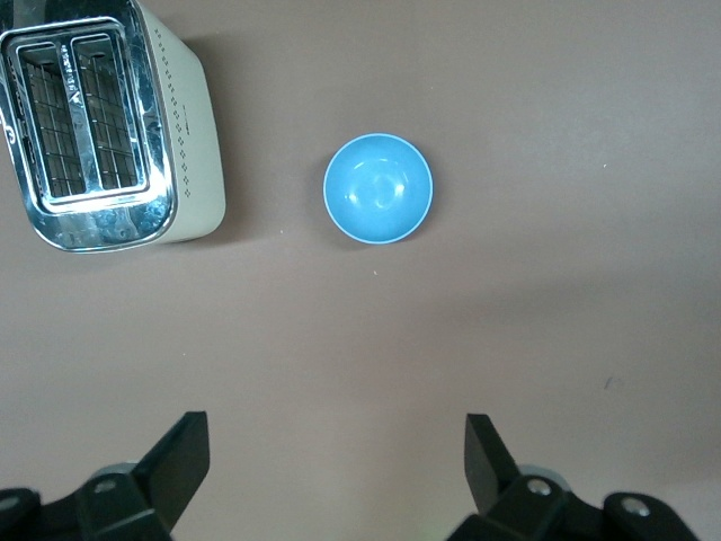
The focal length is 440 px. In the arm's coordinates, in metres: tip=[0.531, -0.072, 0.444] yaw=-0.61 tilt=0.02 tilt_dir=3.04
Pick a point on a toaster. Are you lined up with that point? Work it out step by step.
Toaster: at (106, 109)
Where the gripper would land: (361, 289)
Offset right in the image: about -0.250 m
Offset up in the image: about 0.208 m
Image right, in the arm's axes = (cos(yaw), sin(yaw)) = (cos(-0.61), sin(-0.61)) = (0.820, -0.573)
Image up, in the arm's axes = (-sin(yaw), cos(yaw)) = (0.573, 0.820)
Move = offset right * image right + offset up * image up = -0.250 * (0.820, -0.573) + 0.208 * (0.573, 0.820) = (-0.086, 0.314) m
Goal = tip + move = (0.531, -0.072) + (-0.086, 0.314) = (0.445, 0.242) m
Length of the move = sqrt((-0.086)^2 + 0.314^2) = 0.326 m
Lined up (within 0.02 m)? 0.326 >= 0.02, so no
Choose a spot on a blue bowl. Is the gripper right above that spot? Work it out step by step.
Blue bowl: at (379, 183)
Where the gripper would land: (361, 289)
Offset right in the image: about 0.026 m
Offset up in the image: about 0.143 m
Image right, in the arm's axes = (cos(yaw), sin(yaw)) = (cos(-0.61), sin(-0.61)) = (0.820, -0.573)
Image up, in the arm's axes = (-sin(yaw), cos(yaw)) = (0.573, 0.820)
Move = offset right * image right + offset up * image up = 0.026 * (0.820, -0.573) + 0.143 * (0.573, 0.820) = (0.103, 0.102) m
Goal = tip + move = (0.531, -0.072) + (0.103, 0.102) = (0.634, 0.030) m
Length of the move = sqrt(0.103^2 + 0.102^2) = 0.145 m
Lined up (within 0.02 m)? 0.145 >= 0.02, so no
